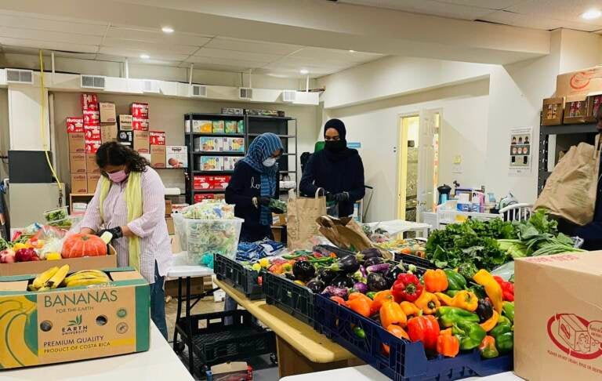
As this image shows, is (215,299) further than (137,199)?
Yes

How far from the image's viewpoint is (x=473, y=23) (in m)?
4.19

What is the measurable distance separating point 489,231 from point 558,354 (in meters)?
1.17

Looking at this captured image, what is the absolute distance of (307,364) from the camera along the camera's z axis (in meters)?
2.05

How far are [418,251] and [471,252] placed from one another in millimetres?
543

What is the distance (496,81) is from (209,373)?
3966mm

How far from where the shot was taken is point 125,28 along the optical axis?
4992 mm

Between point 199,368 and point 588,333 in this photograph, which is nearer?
point 588,333

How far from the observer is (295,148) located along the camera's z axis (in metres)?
7.93

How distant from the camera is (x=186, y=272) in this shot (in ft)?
8.50

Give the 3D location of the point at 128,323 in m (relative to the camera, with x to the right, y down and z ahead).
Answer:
(-0.53, 0.40, 1.42)

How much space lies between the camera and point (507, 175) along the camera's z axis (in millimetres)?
4742

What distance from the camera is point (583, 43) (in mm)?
4371

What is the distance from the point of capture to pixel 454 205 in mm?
4680

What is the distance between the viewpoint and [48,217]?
4.14 metres

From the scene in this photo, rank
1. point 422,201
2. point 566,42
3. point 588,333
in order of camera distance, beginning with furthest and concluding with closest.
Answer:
1. point 422,201
2. point 566,42
3. point 588,333

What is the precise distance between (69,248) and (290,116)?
641 cm

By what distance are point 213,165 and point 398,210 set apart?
9.26ft

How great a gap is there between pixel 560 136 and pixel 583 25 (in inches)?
39.0

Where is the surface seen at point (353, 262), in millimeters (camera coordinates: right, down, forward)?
(207, 285, 1858)

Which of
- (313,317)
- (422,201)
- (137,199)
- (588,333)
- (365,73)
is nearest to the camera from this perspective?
(588,333)

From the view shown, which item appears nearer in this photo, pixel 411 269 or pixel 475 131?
pixel 411 269

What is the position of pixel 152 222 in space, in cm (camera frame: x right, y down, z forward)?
(-86, 18, 272)
